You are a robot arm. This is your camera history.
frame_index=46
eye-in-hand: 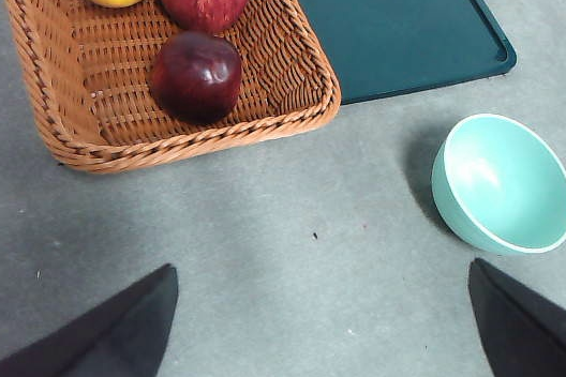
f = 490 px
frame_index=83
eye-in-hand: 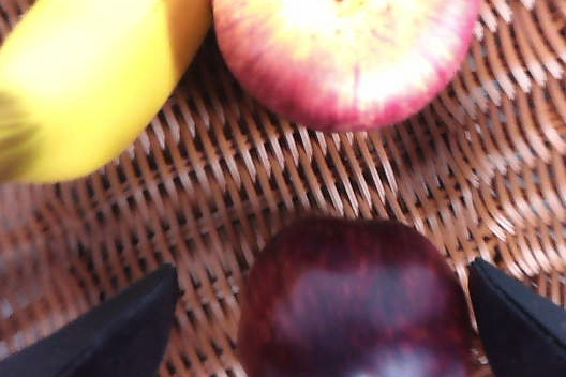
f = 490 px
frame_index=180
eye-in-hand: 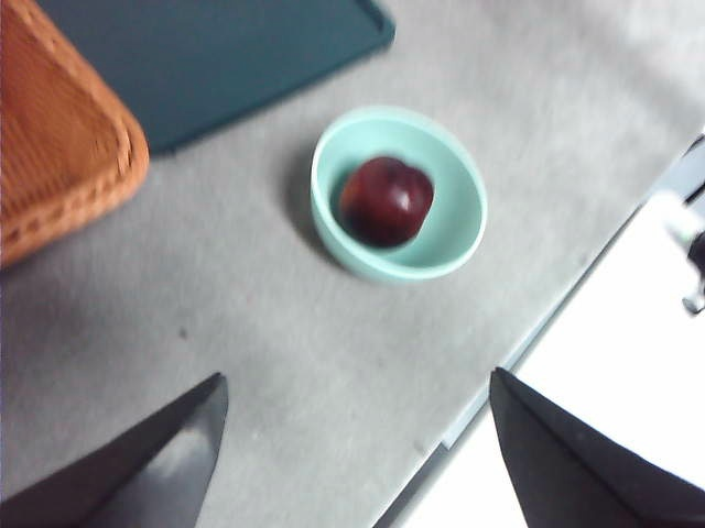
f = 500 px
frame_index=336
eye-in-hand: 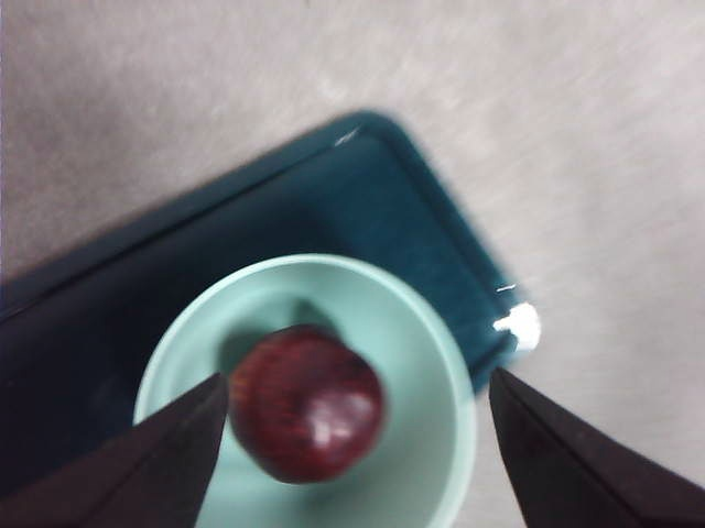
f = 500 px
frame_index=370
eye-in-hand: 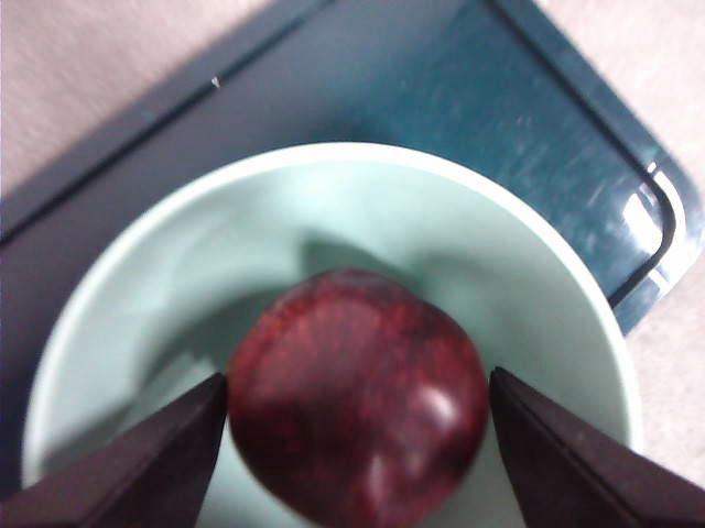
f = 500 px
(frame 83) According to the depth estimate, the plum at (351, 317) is 4.2 inches from the camera.
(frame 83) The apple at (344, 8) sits 4.5 inches from the camera.
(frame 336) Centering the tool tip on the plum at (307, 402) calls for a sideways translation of 0.8 inches to the left.
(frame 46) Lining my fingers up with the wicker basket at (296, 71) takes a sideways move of 0.9 inches to the left.
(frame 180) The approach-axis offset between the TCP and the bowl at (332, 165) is 9.8 inches.
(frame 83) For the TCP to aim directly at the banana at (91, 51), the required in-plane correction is 2.1 inches to the left and 2.2 inches up.
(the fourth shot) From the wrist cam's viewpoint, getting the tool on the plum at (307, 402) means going down.
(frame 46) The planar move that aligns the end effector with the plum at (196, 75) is 3.4 inches to the left and 0.4 inches up.
